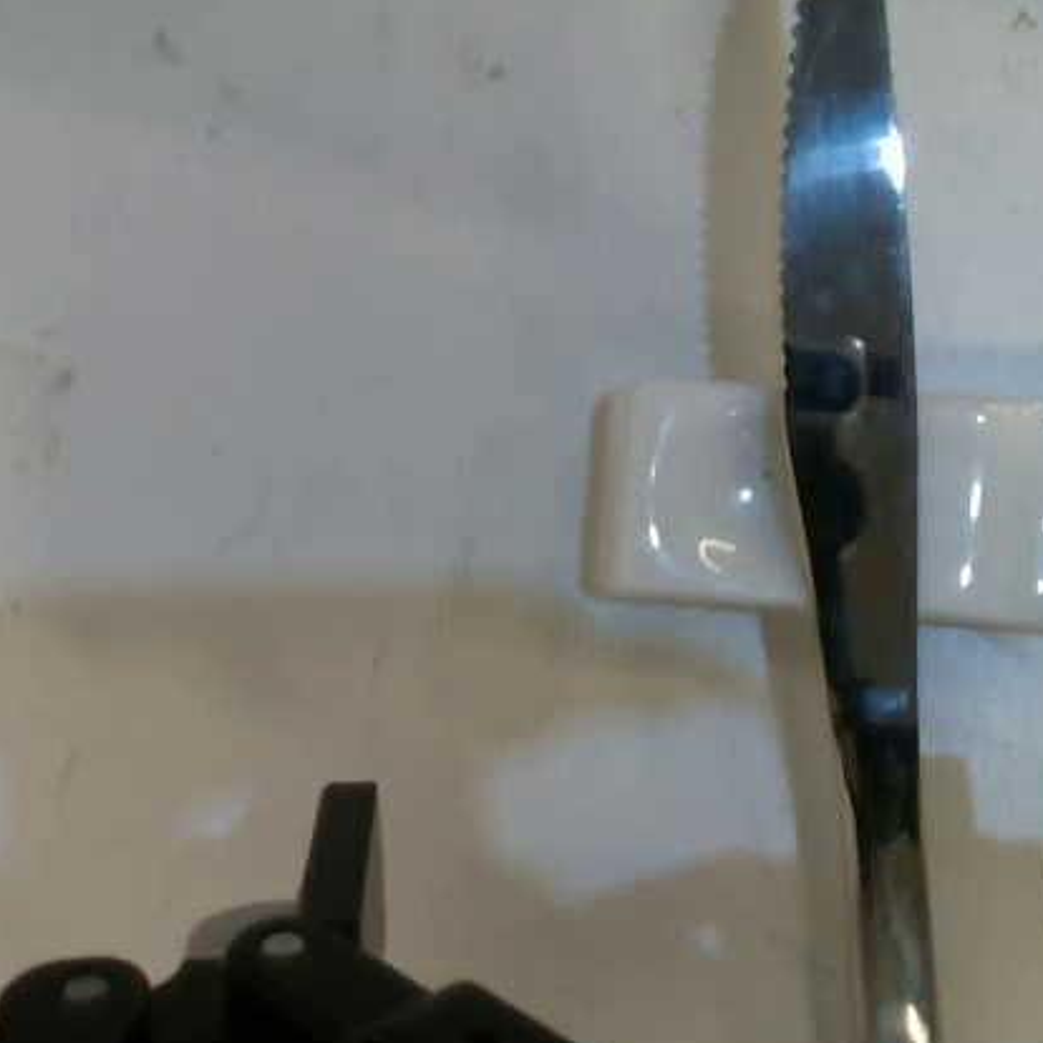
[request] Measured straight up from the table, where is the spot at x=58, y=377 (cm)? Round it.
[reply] Its height is 0 cm.
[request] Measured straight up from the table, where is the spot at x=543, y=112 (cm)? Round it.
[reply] It's 0 cm up.
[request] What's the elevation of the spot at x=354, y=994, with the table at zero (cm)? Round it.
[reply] It's 11 cm up.
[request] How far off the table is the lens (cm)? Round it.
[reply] It's 23 cm up.
